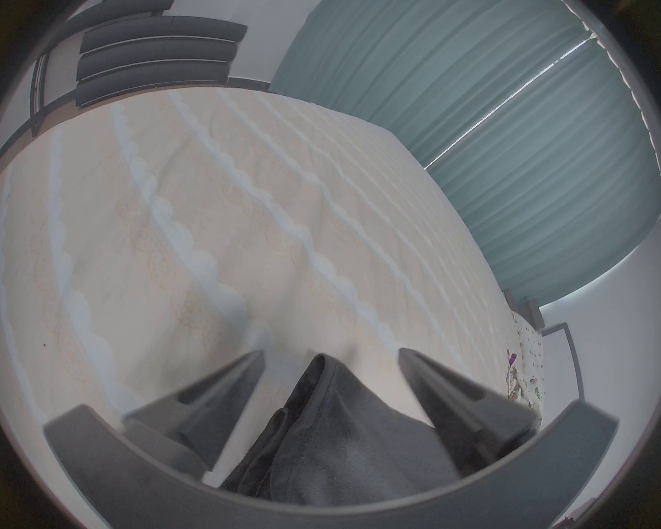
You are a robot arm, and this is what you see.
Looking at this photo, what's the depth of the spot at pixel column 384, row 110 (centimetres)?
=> ~108.5 cm
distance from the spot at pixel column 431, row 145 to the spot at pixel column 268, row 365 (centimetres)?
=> ~154.5 cm
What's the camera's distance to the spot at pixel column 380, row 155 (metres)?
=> ~0.438 m
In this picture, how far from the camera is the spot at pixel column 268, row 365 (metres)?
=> ~0.094 m
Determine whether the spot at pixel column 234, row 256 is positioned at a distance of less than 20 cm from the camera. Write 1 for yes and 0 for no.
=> 1
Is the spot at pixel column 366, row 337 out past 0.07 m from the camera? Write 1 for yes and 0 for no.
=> 1
